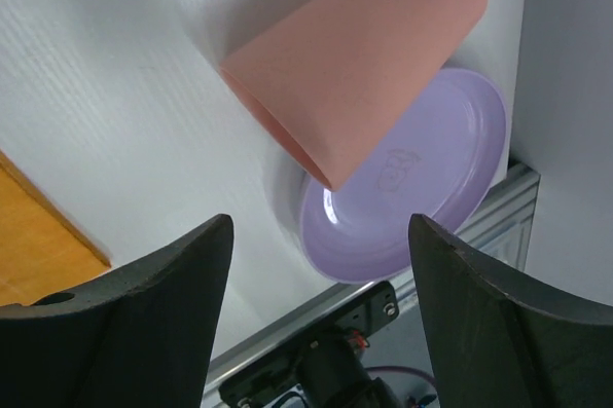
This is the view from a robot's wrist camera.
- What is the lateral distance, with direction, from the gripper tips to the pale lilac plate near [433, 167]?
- right by 3.8in
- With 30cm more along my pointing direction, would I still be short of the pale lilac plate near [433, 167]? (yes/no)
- no
